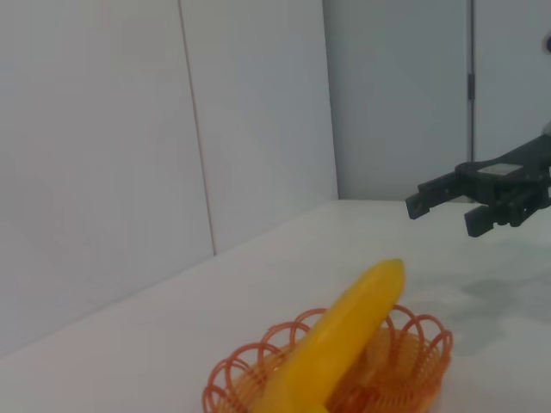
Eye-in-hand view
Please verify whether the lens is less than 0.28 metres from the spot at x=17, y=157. no
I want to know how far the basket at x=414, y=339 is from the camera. It's roughly 0.389 metres from the lens.
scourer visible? no
